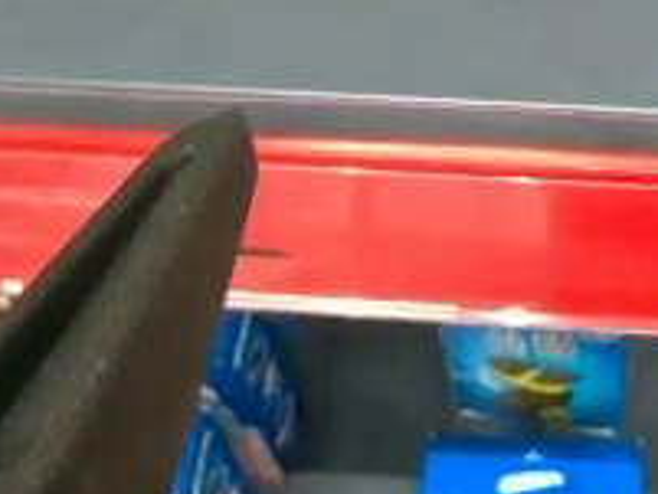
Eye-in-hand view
The spot at pixel 31,93 appears at a camera distance of 24.6 centimeters.
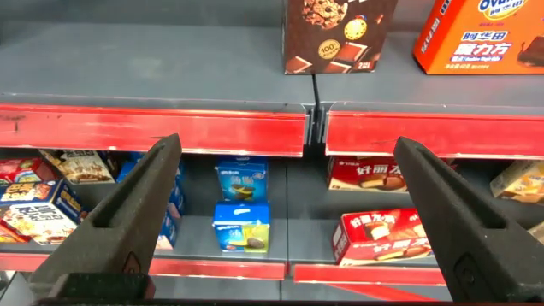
The spot at pixel 25,73 appears at a camera distance of 27.2 centimeters.
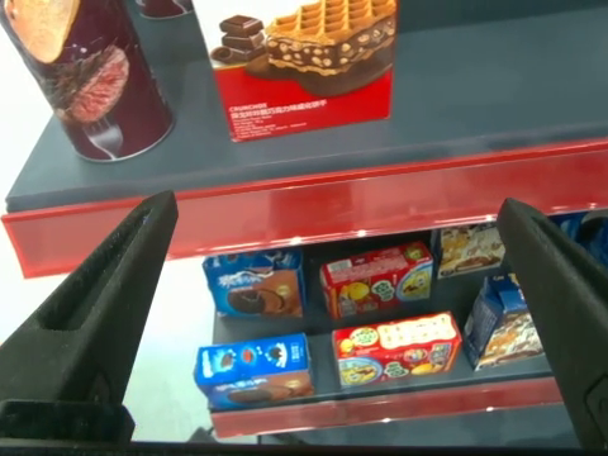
The spot at pixel 309,70 appears at a camera distance of 22.2 centimeters.
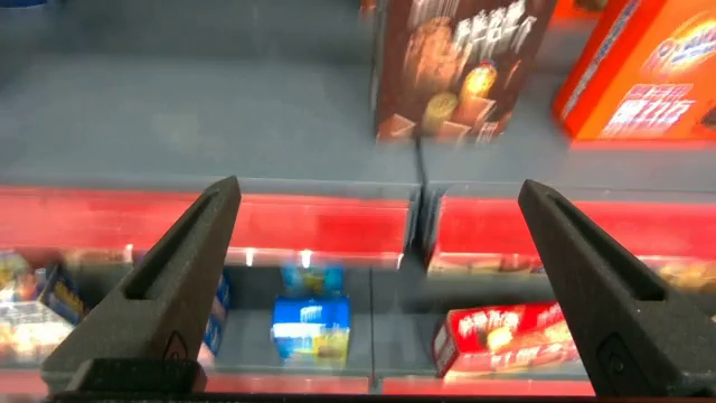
The spot at pixel 457,213 appears at a camera distance of 22.6 centimeters.
